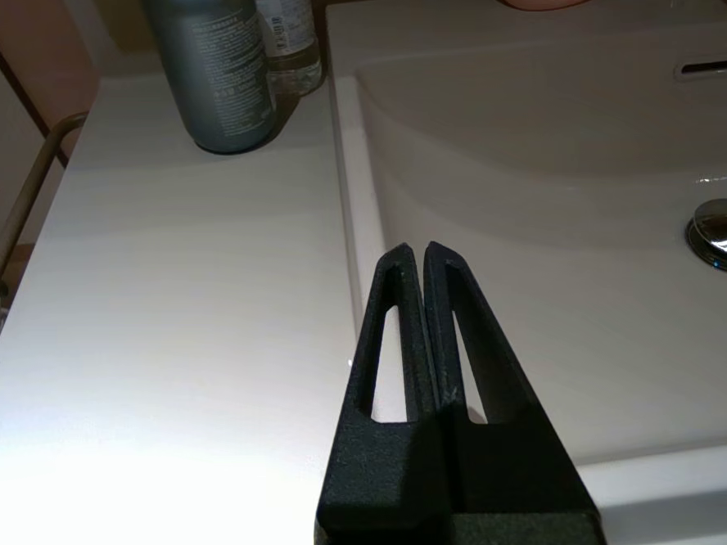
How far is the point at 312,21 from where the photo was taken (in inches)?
18.21

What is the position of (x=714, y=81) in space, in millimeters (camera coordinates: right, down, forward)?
(290, -158, 436)

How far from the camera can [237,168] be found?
0.436m

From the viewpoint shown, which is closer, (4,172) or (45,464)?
(45,464)

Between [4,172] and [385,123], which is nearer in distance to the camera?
[385,123]

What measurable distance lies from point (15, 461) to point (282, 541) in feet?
0.524

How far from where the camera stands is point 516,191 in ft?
1.511

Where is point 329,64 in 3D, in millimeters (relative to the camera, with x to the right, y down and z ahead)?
(-29, -177, 455)

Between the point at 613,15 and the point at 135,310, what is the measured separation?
1.426ft

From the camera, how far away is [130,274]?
1.222 ft

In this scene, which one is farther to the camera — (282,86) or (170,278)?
(282,86)

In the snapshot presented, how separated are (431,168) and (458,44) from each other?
99mm

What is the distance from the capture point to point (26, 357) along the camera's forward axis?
33.5 cm

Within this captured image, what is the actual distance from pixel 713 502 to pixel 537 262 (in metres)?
0.233

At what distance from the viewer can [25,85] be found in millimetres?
558

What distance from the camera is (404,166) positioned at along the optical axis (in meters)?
0.424

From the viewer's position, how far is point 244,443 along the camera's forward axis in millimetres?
287

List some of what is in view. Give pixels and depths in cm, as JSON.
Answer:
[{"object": "counter", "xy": [174, 295], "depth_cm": 35.8}, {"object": "sink basin", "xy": [584, 327], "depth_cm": 37.2}]
